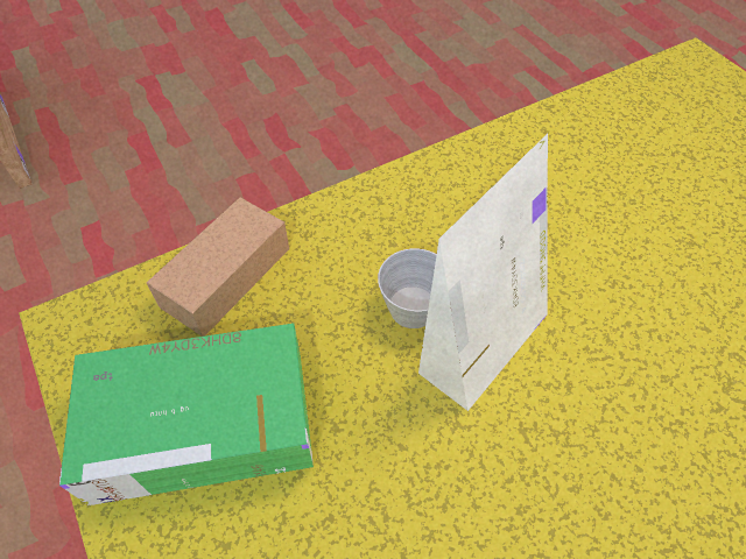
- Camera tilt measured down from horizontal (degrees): 55
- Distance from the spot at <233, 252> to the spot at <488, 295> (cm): 21.5
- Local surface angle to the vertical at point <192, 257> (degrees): 90
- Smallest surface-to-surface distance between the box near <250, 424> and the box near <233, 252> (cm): 2.8
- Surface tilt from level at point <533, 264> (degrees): 74
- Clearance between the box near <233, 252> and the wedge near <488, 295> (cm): 16.3
